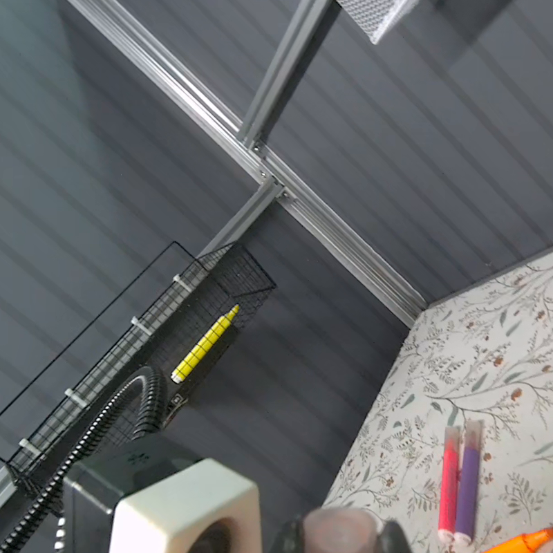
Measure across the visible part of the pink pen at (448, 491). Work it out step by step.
Real size ≈ 12.5 cm
Edge pixels: (444, 542), (454, 427)
Size in pixels = √((454 − 444)² + (542 − 427)²) = 115 px
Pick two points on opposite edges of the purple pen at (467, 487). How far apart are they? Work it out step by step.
Real size ≈ 12.9 cm
Edge pixels: (462, 545), (474, 420)
Size in pixels = √((474 − 462)² + (545 − 420)²) = 126 px
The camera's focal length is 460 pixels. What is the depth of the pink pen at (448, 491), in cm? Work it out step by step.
Depth = focal length × real size / size in pixels = 460 × 12.5 / 115 = 50.0 cm
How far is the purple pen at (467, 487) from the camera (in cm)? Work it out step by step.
Depth = focal length × real size / size in pixels = 460 × 12.9 / 126 = 47.1 cm
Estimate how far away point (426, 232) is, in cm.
82.9
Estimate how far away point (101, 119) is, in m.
0.789
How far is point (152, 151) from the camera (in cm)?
81.5
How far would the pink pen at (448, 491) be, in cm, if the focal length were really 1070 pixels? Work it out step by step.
Depth = focal length × real size / size in pixels = 1070 × 12.5 / 115 = 116.3 cm
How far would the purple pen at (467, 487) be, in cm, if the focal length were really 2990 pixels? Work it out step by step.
Depth = focal length × real size / size in pixels = 2990 × 12.9 / 126 = 306.1 cm
